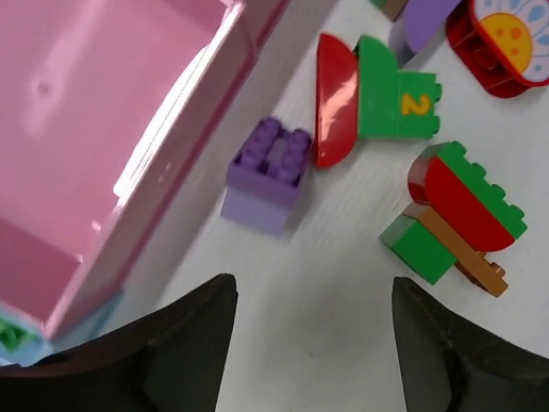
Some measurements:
<question>If a robot asked for the leftmost of the green lego near (406, 237) and the purple lego near (265, 176) picked the green lego near (406, 237), did it make a mistake?</question>
<answer>yes</answer>
<question>Scanning this image left to right, as in English, would you reach the green lego near (406, 237) after or before the centre?</question>
<answer>after</answer>
